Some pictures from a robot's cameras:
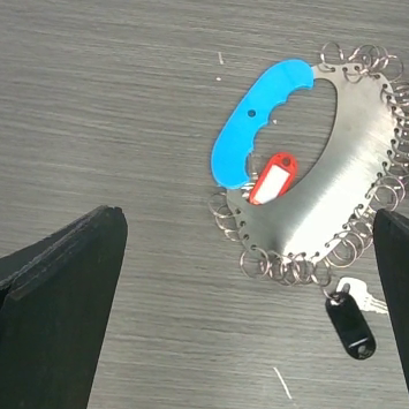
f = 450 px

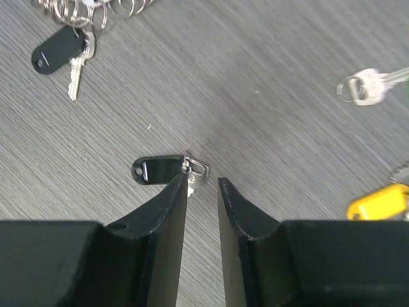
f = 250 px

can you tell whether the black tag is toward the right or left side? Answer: Left.
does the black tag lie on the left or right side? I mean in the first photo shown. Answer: Right.
